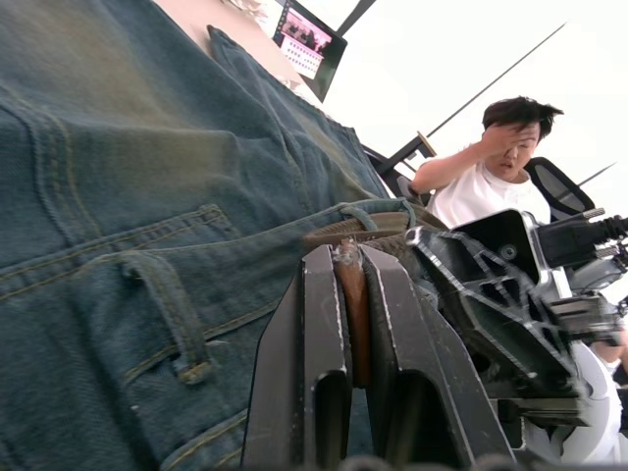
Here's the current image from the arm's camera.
At what distance from the camera does the seated person at (486, 173) appear? Roughly is fine. -> 99 cm.
Checking: how far is pixel (538, 114) from my camera right now? Roughly is fine. -> 96 cm.
How far does pixel (122, 81) sit from the seated person at (486, 173)? Roughly is fine. -> 94 cm.
